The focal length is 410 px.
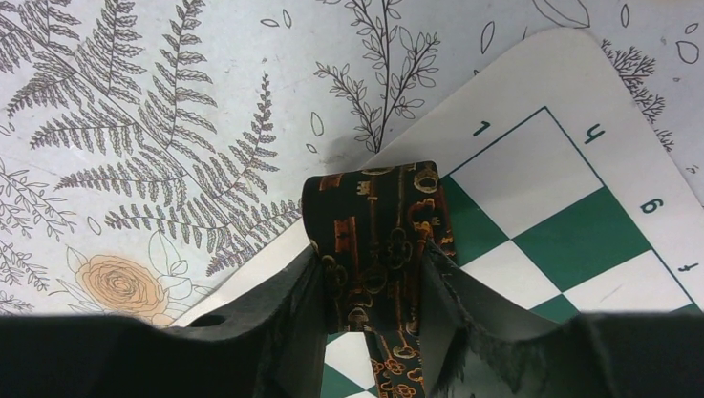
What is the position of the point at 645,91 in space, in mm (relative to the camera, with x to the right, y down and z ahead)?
(88, -32, 118)

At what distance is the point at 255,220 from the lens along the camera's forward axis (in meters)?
0.164

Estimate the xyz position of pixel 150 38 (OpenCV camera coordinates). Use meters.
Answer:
(-0.062, -0.050, 0.129)

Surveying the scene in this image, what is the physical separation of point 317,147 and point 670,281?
146 millimetres

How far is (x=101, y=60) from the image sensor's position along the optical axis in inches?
5.33

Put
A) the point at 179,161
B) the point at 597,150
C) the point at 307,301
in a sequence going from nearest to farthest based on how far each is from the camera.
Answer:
the point at 307,301 → the point at 597,150 → the point at 179,161

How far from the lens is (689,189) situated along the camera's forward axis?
13.2cm

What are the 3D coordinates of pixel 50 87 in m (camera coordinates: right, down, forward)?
(-0.102, -0.038, 0.143)

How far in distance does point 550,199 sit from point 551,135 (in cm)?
2.5

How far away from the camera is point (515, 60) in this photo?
0.117 meters

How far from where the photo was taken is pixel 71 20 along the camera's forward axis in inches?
5.09

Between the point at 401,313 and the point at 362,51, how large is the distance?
3.15 inches

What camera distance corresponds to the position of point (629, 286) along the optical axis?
158 millimetres

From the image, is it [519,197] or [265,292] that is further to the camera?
[519,197]

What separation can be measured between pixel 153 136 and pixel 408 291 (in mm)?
103

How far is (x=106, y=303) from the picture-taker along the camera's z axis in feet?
0.671

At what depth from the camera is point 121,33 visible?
0.130 meters

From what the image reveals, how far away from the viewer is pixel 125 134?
0.490 feet

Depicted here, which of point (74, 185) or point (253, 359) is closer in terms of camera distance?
point (253, 359)

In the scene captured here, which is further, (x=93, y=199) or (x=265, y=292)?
(x=93, y=199)

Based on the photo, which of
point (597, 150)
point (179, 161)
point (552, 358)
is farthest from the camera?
point (179, 161)

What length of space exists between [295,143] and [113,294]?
0.414 feet

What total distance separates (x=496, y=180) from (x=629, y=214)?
50mm
